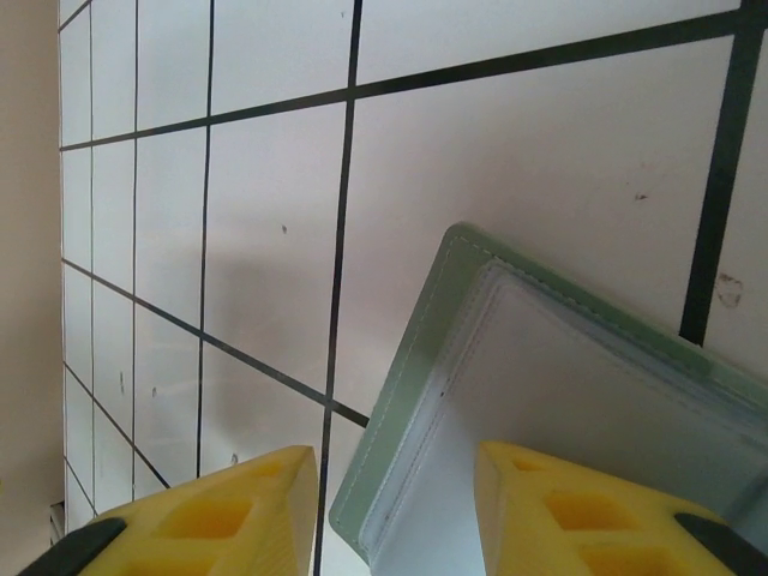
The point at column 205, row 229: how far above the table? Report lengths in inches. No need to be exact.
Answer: Around 0 in
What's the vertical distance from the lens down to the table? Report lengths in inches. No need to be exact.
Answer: Around 4 in
